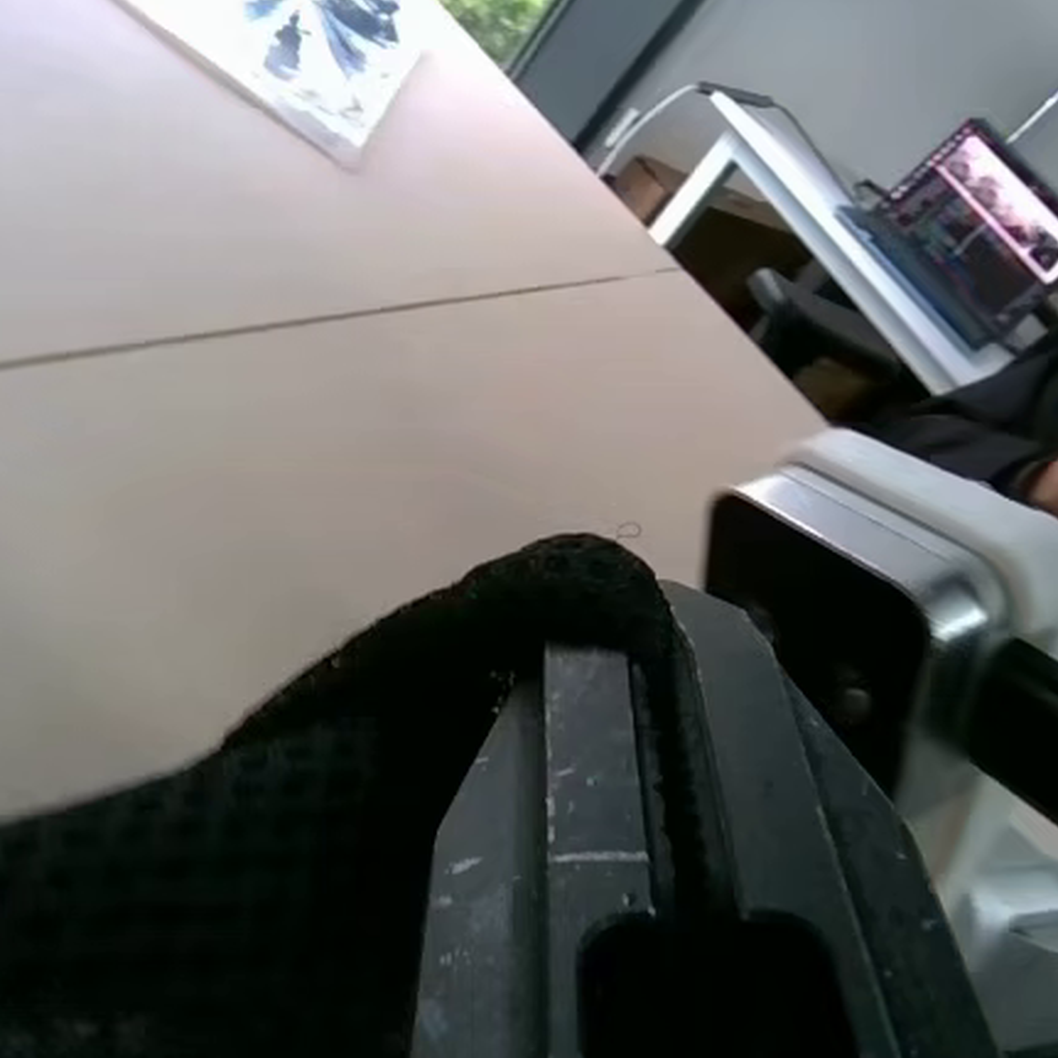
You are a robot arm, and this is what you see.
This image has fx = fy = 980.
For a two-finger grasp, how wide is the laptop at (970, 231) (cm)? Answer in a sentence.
To fit around the laptop at (970, 231), the fingers should spread 28.7 centimetres.
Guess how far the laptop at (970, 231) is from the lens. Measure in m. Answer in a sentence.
The laptop at (970, 231) sits 1.480 metres from the camera.
